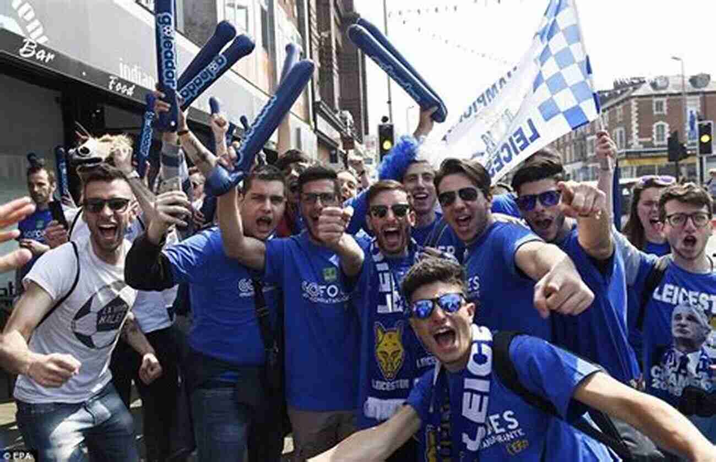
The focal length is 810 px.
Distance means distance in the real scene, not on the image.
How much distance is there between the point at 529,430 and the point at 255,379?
1.81 metres

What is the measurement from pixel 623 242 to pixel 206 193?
2.18 m

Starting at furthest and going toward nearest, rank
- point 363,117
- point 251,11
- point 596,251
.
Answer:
point 363,117 → point 251,11 → point 596,251

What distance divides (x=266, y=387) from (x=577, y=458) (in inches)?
76.0

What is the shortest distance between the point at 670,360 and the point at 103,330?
9.34ft

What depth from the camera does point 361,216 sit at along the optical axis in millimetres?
5059

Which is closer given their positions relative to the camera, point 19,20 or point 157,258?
point 157,258

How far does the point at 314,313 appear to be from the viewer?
13.5 feet

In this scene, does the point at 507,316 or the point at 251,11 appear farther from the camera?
the point at 251,11

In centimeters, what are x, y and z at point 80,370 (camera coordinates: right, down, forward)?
(-135, 68, 393)

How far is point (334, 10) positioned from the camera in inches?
1694

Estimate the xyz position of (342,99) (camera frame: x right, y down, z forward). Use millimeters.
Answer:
(-962, -8360, 51312)

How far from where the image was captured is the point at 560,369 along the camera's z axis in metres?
2.58

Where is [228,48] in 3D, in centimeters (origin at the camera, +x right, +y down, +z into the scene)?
(-67, -94, 418)

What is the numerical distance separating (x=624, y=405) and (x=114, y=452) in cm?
267

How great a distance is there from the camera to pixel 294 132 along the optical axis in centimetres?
2131

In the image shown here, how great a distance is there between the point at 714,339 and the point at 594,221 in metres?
1.34

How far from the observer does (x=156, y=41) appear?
3.75 meters

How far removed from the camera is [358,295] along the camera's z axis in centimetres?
412

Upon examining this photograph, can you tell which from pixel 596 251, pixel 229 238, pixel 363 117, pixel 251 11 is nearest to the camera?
pixel 596 251

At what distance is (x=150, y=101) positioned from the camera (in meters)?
4.57

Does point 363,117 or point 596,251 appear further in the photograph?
point 363,117

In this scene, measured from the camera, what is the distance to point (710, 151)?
19469 millimetres
